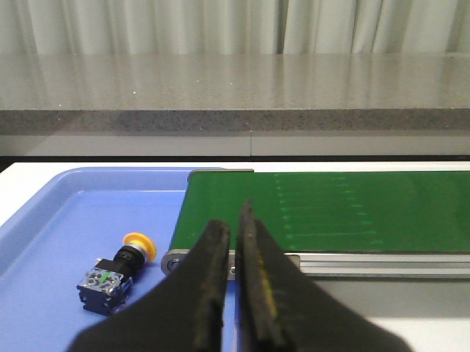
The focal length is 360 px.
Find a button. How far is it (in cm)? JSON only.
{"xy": [118, 270], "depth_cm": 34.3}
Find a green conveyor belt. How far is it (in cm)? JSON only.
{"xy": [330, 209], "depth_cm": 36.1}
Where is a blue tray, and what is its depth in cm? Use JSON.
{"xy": [44, 221], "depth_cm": 45.3}
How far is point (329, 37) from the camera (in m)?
1.079
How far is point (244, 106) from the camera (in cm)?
60.1
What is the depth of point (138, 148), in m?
0.626
